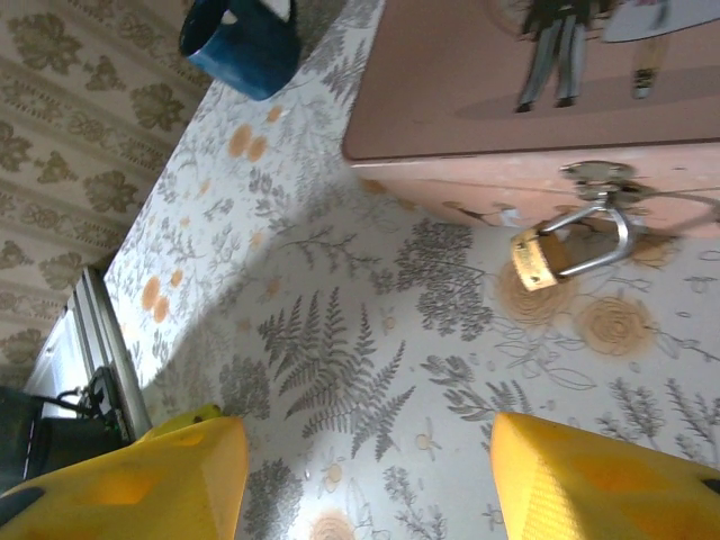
- range to the padlock at (x=538, y=258) from gripper tips: 14 cm.
